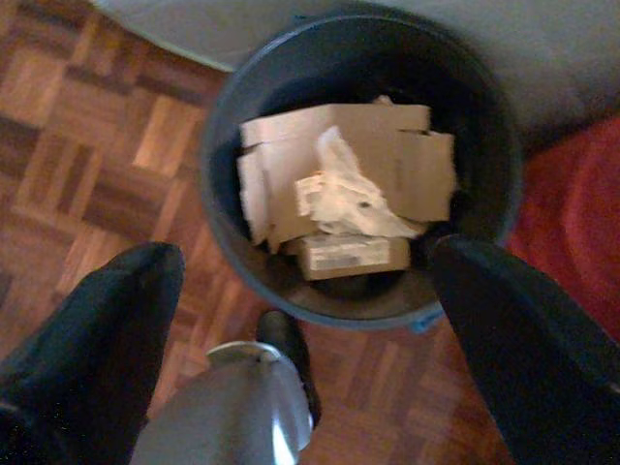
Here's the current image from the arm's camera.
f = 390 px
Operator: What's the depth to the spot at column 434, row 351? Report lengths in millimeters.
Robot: 625 mm.
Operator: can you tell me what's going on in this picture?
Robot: it's a blurry view looking down into a dark round bin holding cardboard and crumpled paper, on a wooden parquet floor with a gripper's dark fingers at the edges.
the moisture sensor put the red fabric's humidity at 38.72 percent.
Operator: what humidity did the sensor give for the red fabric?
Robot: 38.72 percent
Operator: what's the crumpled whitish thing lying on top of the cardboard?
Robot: it looks like a scrunched-up piece of paper or tissue.
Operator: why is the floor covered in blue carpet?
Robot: it isn't, the floor is brown wooden parquet.
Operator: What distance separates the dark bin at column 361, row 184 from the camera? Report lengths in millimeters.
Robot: 485 mm.
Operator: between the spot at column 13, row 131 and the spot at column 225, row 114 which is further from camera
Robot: The spot at column 13, row 131.
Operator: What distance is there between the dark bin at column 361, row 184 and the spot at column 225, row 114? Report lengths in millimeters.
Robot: 183 mm.
